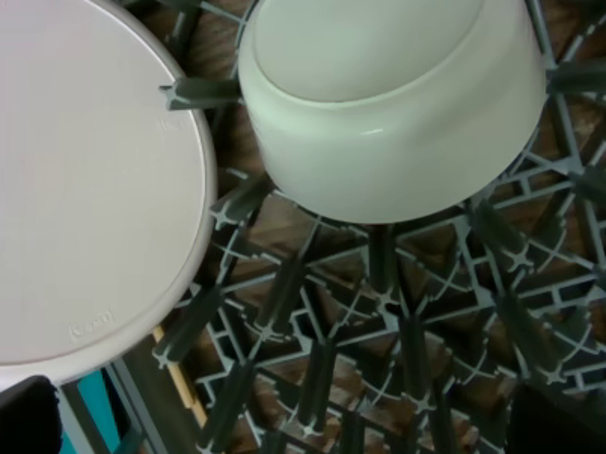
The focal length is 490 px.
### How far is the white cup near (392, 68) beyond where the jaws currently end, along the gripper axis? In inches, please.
3.7

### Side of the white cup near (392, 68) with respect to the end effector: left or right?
right

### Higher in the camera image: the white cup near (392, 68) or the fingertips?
the white cup near (392, 68)

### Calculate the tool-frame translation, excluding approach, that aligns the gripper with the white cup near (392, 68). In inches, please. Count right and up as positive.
(1.4, 2.1)

